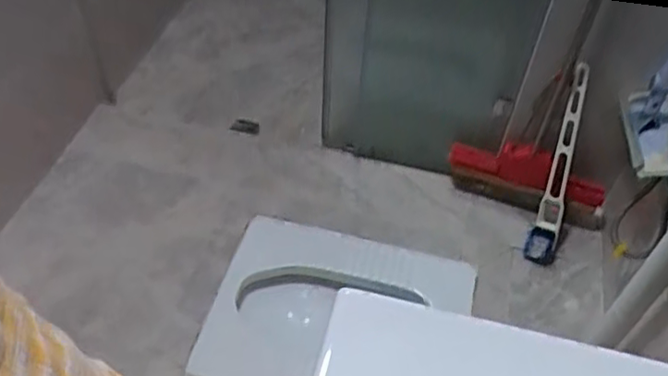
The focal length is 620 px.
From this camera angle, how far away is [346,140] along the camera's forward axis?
75.29 inches

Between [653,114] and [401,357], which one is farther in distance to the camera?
[653,114]

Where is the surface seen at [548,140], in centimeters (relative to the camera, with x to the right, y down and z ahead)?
(49.0, -10.8, 143.4)

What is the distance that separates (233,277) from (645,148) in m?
0.907

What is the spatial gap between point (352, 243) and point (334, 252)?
0.050 metres

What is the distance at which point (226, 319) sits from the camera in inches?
56.71

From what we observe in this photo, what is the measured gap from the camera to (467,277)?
1.508 m

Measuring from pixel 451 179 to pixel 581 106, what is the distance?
0.361m

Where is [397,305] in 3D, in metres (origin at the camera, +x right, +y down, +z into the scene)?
(0.049, 0.091, 0.484)

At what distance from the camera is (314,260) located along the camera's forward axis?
4.879ft

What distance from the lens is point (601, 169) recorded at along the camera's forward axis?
1459mm

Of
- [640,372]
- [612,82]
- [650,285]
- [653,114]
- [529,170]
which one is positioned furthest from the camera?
[529,170]

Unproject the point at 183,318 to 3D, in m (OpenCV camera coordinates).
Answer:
(-0.347, 0.300, 1.428)

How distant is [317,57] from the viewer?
7.185 feet

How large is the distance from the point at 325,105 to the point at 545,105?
582mm

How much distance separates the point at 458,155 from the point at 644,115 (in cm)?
48.1

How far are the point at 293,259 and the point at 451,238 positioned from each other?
1.384ft

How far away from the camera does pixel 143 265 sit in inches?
56.70

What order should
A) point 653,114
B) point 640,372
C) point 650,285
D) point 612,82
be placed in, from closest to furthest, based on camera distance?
point 640,372 < point 650,285 < point 653,114 < point 612,82

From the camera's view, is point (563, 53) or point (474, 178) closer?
point (563, 53)

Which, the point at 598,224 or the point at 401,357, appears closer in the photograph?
the point at 401,357

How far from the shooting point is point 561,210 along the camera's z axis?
1.440m

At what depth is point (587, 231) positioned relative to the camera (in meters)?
1.538
